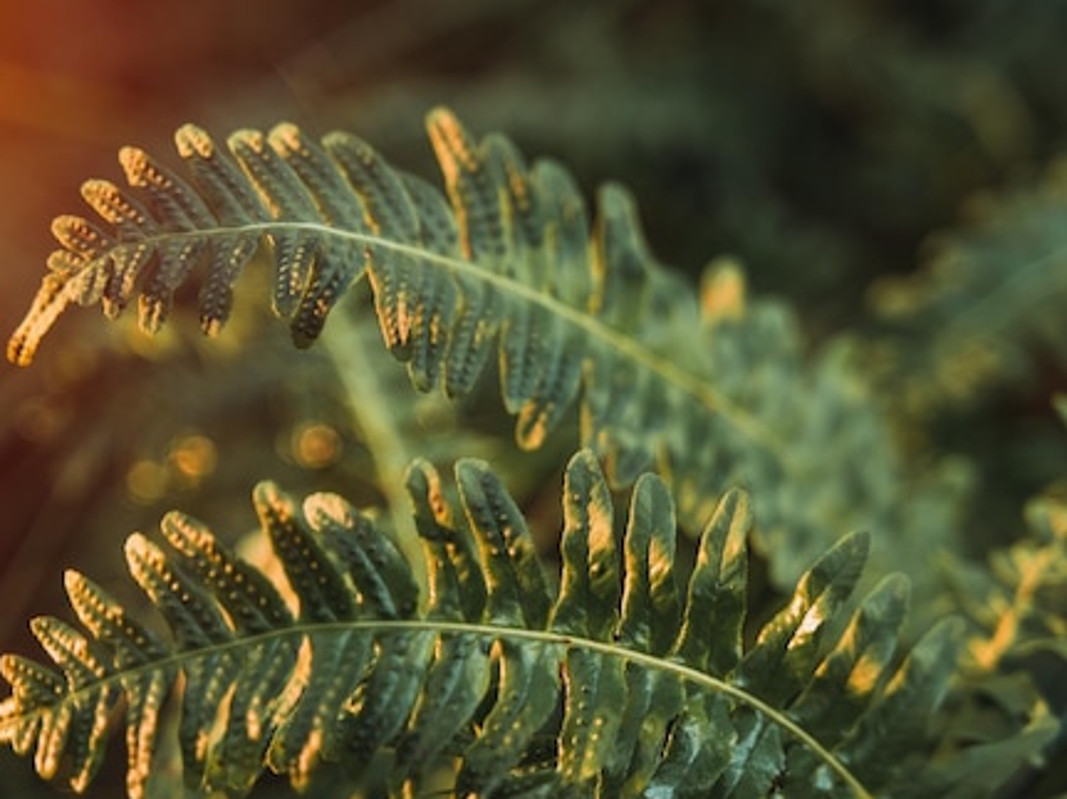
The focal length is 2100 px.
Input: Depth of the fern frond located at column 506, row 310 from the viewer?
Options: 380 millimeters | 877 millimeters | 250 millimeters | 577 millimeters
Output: 380 millimeters
